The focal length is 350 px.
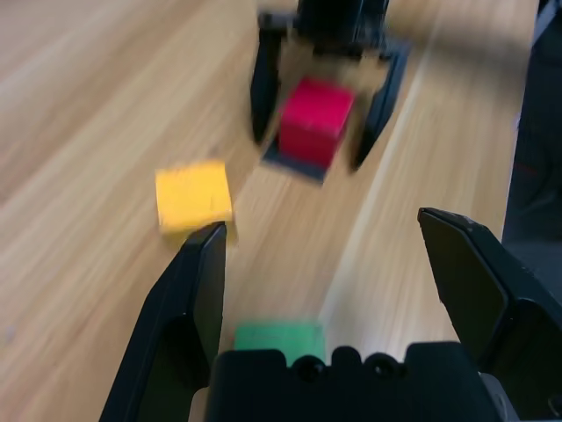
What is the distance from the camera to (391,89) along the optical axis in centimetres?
23.0

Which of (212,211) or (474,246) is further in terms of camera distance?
(212,211)

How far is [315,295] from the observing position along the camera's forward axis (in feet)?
0.661

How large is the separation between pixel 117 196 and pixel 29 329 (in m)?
0.089

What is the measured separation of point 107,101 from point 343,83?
19.3 centimetres

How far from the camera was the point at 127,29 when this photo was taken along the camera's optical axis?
0.317 metres

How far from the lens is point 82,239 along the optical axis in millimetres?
211

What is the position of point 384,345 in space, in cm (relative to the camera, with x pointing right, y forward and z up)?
(5.6, 18.9, -7.3)

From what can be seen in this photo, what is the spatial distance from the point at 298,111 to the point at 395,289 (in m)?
0.128

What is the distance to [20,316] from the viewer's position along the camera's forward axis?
0.186m

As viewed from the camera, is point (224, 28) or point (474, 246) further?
point (224, 28)

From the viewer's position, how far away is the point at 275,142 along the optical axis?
258 mm

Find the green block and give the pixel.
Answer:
(278,336)

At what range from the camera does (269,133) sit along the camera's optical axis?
26.3 cm

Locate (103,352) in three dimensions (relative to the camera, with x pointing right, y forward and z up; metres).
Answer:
(-0.093, 0.180, -0.073)

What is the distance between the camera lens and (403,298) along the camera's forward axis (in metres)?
0.203

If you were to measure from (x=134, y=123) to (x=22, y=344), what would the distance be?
0.160 m

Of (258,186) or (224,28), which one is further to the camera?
(224,28)
